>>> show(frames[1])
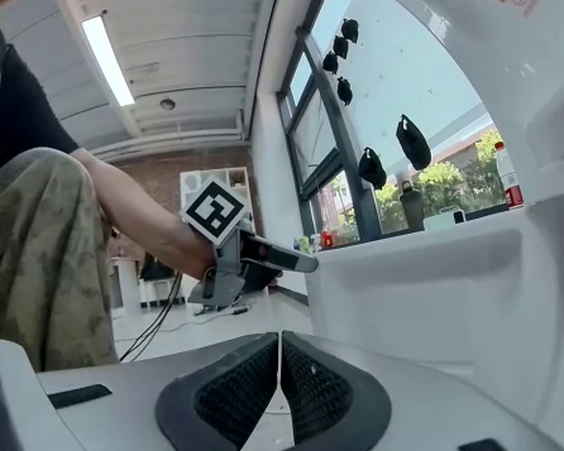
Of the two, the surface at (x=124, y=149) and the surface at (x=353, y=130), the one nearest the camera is the surface at (x=353, y=130).
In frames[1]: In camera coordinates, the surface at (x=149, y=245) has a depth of 0.22 m.
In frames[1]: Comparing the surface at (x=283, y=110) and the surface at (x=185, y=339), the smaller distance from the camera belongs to the surface at (x=185, y=339).
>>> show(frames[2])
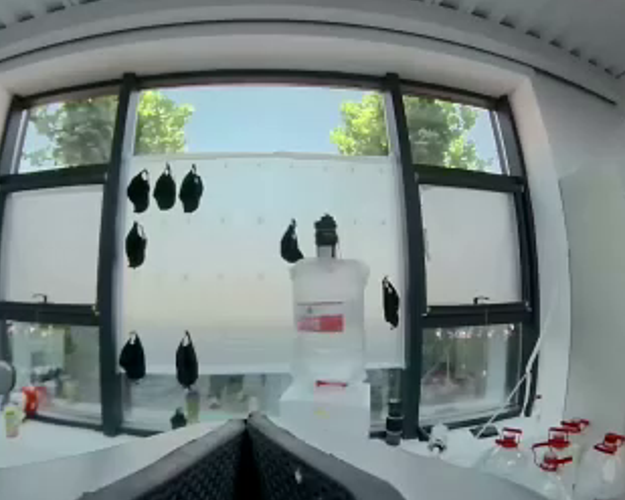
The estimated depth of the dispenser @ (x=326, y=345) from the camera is 1.00 m.
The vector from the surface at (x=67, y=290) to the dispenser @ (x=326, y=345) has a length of 1.50 m.
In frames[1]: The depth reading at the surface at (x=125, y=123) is 2.33 m.
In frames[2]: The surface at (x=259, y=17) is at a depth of 1.49 m.
